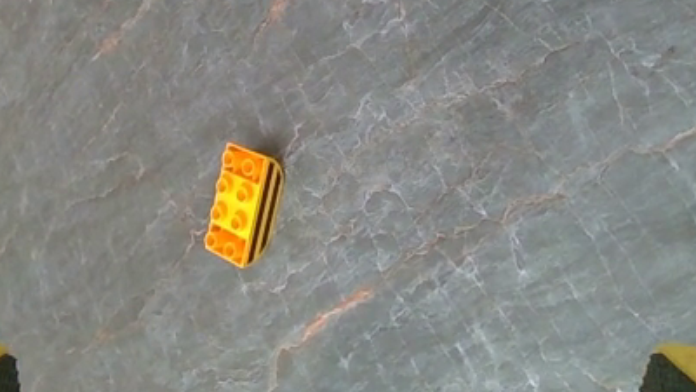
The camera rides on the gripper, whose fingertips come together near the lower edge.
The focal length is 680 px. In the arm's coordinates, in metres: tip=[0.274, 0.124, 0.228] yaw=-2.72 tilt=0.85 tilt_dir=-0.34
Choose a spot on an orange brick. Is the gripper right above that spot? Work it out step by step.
Orange brick: at (242, 204)
Spot straight below the gripper: (686, 250)
Gap right in the picture ≈ -0.216 m
Gap up in the picture ≈ 0.014 m
Picture right, in the arm's axes = (cos(yaw), sin(yaw)) = (cos(-2.72), sin(-2.72)) = (-0.912, -0.409)
Picture up, in the arm's axes = (-sin(yaw), cos(yaw)) = (0.409, -0.912)
Move = gap right × picture right + gap up × picture up = -0.216 × (-0.912, -0.409) + 0.014 × (0.409, -0.912) = (0.203, 0.076) m
Goal = tip + move = (0.274, 0.124) + (0.203, 0.076) = (0.477, 0.200) m
Length of the move = √(0.203² + 0.076²) = 0.217 m
Lined up (within 0.02 m)? 0.217 ≥ 0.02, so no
